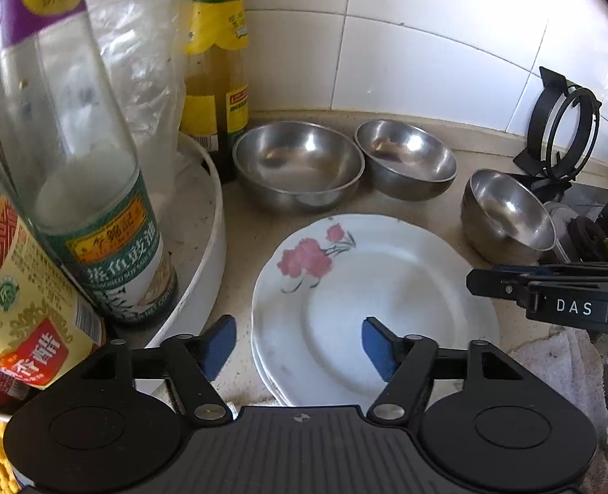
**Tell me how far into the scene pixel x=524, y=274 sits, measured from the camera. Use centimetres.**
Roughly 14.7 centimetres.

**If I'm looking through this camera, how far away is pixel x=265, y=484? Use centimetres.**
Close to 3.8 centimetres.

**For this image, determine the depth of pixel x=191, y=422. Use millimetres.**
It's 55 millimetres away.

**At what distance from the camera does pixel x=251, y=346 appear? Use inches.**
The camera is 7.2 inches from pixel x=251, y=346.

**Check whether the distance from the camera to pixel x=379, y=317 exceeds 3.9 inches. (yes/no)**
yes

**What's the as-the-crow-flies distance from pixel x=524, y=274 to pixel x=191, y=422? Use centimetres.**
Somewhere around 18.4 centimetres.

